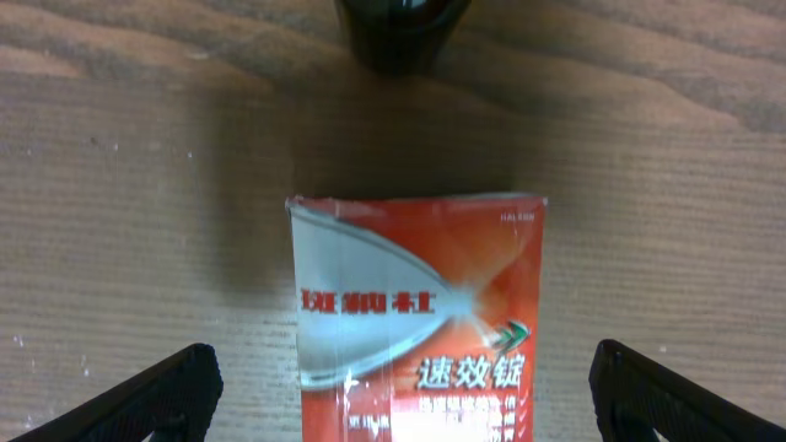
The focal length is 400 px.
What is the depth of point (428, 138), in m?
0.134
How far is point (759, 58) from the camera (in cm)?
13.5
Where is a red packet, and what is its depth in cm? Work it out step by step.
Location: (419, 268)
Opposite edges: (299, 317), (537, 317)
Apparent size = 537 - 299 = 238 px
Real size ≈ 6.4 cm
Depth = focal length · real size / apparent size = 400 · 6.4 / 238 = 10.8 cm
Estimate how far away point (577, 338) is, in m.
0.148
